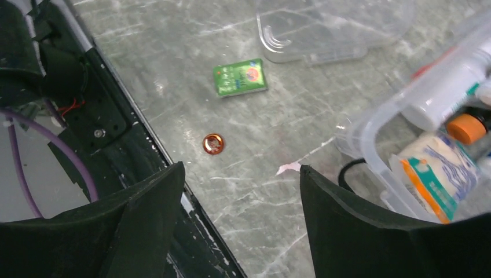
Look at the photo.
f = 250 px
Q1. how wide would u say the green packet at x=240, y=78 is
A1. 0.036 m.

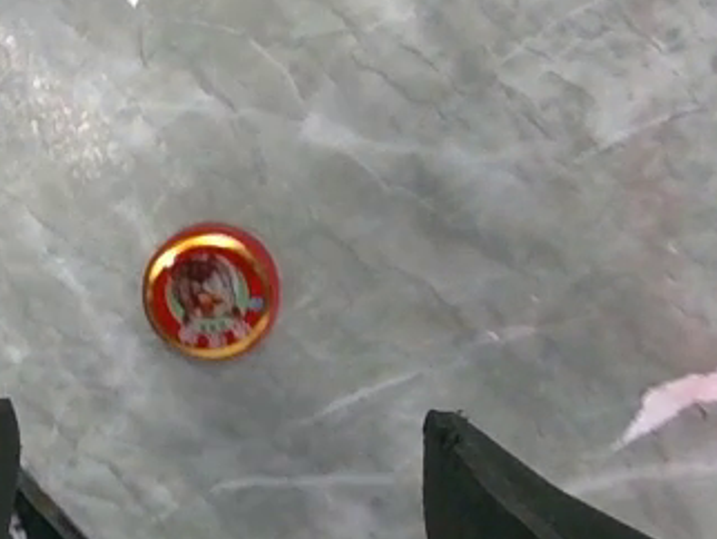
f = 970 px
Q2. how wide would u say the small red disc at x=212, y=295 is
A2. 0.027 m.

